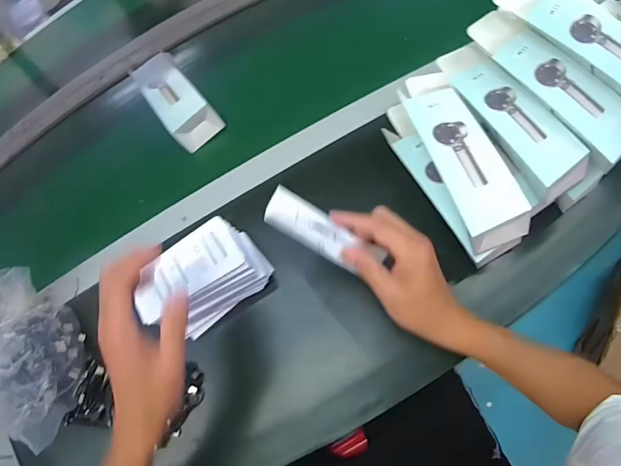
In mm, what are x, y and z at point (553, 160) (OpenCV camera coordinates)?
(225, -64, 334)

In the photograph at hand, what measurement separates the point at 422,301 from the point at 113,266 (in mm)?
239

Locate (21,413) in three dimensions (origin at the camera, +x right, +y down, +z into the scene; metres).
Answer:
(-0.341, 0.221, 0.370)

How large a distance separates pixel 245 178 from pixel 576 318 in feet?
3.467

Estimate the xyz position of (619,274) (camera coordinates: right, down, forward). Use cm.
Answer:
(87.0, 13.8, 93.3)

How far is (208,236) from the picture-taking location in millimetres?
408

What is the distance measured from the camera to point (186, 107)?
1.651 ft

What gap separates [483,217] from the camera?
1.081 ft

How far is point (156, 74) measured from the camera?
54.5cm

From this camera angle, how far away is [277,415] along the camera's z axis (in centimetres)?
45.2

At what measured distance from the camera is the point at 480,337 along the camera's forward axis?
0.326m

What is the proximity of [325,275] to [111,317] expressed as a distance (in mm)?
252

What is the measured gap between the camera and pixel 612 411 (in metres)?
0.285

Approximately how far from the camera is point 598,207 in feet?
1.437

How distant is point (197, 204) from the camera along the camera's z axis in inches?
20.15
